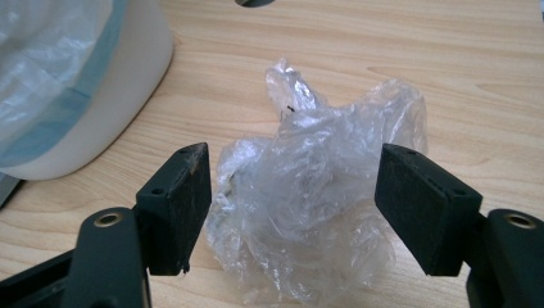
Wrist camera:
i need the depth for pixel <469, 213>
Answer: 0.067 m
camera to the wrap at <308, 212> distance pls
Answer: 0.140 m
Measure pixel <354, 245> to the wrap at <308, 212>, straight line.
Answer: 0.028 m
How far into the scene is pixel <163, 67>, counting from the camera?
Answer: 0.236 m
